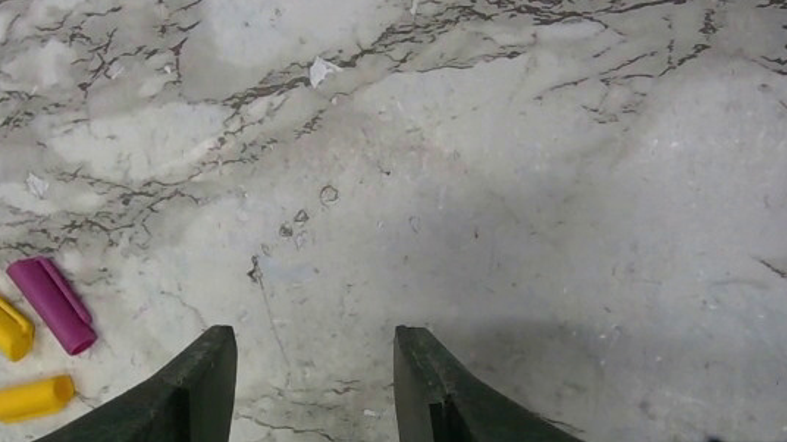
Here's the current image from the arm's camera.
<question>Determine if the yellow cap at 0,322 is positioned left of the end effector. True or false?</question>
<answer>True.</answer>
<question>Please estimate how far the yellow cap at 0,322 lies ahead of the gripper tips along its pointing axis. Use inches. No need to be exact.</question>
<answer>About 2in.</answer>
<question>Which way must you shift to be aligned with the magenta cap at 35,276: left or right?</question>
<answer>Left.</answer>
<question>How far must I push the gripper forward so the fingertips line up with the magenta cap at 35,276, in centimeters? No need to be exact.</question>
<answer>About 6cm.</answer>
